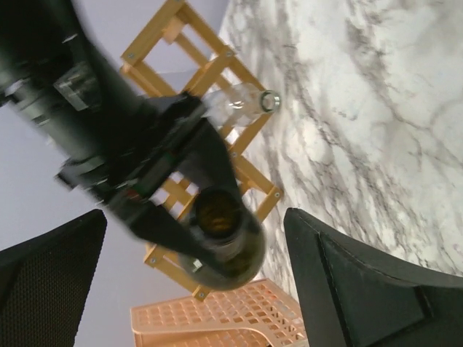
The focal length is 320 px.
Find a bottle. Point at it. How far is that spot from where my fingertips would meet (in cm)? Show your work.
Where the fingertips would meet: at (194, 216), depth ≈ 14.9 cm
Bottle: at (237, 103), depth ≈ 50.2 cm
Forward = object depth - fingertip depth = 50.2 - 14.9 = 35.3 cm
Right of the fingertips ≈ 5.2 cm
Down from the fingertips ≈ -13.4 cm
Straight-line distance = sqrt(forward^2 + right^2 + down^2) = sqrt(35.3^2 + 5.2^2 + (-13.4)^2) = 38.1 cm
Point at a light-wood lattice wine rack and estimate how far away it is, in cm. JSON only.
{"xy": [175, 16], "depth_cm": 45.1}
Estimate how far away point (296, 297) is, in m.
0.533
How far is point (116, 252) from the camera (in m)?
0.719
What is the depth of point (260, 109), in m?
0.407
